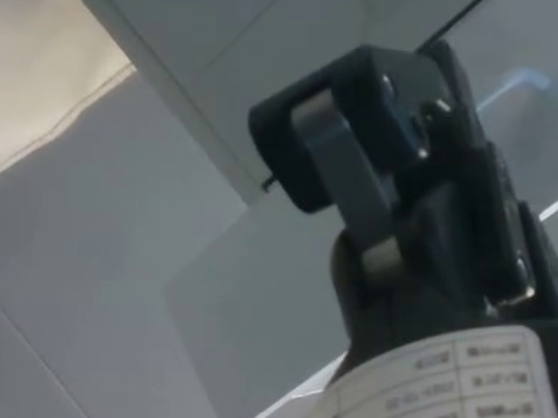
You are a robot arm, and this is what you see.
From where the picture was taken, the spot at <103, 165> is about 1.4 meters away.
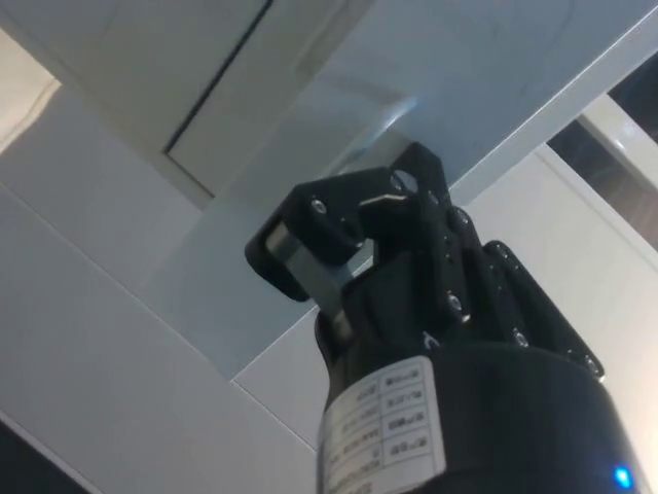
From where the picture was taken, the spot at <109, 347> is about 1.3 meters away.
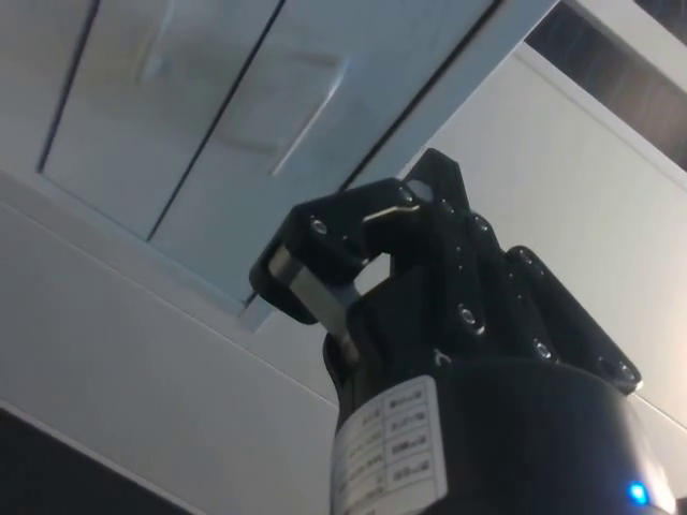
From where the picture was taken, the spot at <133, 211> is about 0.4 meters away.
